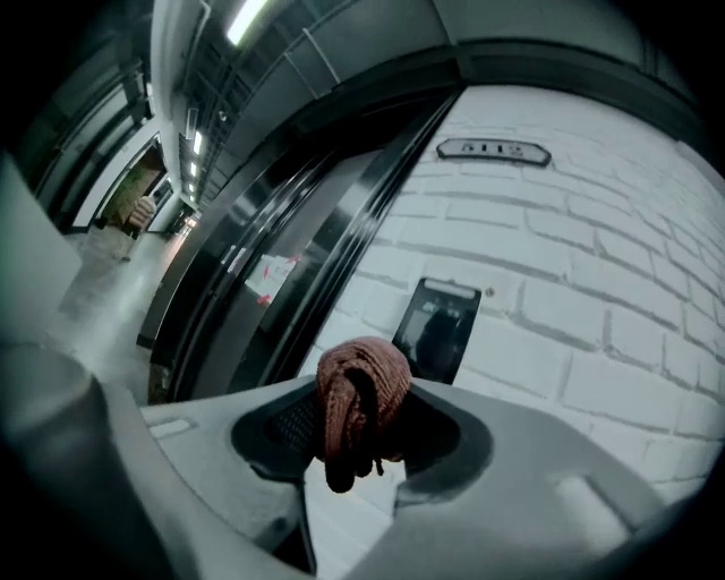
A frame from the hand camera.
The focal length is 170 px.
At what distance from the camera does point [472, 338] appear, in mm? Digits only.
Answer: 164
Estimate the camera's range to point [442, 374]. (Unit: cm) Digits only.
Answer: 14.1
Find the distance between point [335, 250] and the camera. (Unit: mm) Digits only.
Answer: 263
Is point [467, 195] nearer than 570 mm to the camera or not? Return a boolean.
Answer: true
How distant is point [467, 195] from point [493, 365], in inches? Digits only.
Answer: 10.6
